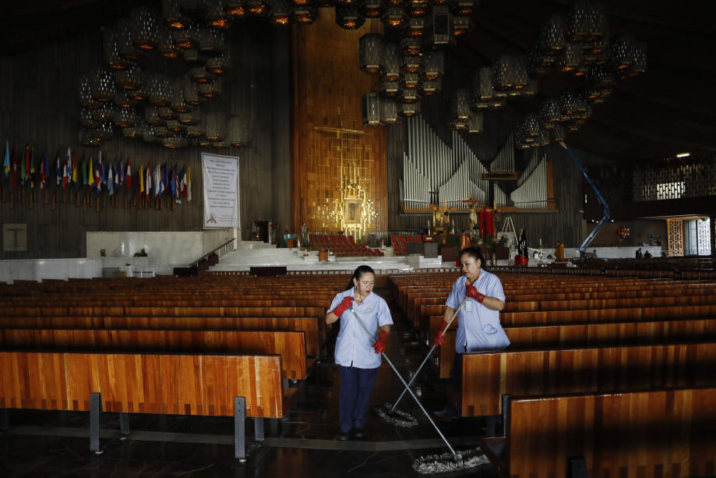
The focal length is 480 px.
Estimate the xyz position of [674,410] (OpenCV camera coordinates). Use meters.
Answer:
(1.18, 0.64, 1.78)

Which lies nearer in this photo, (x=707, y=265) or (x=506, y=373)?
(x=506, y=373)

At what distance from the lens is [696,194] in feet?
62.1

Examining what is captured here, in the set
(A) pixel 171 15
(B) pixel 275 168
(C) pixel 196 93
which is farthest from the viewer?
(B) pixel 275 168

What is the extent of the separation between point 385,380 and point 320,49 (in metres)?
18.8

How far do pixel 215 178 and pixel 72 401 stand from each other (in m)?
17.0

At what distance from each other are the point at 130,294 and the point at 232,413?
3.78 metres

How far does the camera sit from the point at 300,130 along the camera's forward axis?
786 inches

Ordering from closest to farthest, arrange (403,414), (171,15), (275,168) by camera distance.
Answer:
(403,414)
(171,15)
(275,168)

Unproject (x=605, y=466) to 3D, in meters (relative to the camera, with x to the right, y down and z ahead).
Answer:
(0.92, 0.85, 1.78)

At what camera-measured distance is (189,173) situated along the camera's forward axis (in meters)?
18.2

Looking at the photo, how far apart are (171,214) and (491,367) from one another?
56.2ft

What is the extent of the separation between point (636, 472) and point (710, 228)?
2201 cm

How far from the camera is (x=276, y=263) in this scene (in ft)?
52.8

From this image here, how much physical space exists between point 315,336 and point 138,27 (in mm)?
10267

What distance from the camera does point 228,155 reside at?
63.3 ft

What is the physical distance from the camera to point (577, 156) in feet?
74.9

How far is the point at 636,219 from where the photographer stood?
2179 cm

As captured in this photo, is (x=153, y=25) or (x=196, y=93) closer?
(x=153, y=25)

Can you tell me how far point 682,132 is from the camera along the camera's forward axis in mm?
17354

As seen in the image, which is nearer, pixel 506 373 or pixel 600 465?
pixel 600 465

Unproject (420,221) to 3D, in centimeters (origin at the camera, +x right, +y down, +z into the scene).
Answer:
(281, -81, 2142)

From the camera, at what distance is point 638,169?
2114 cm
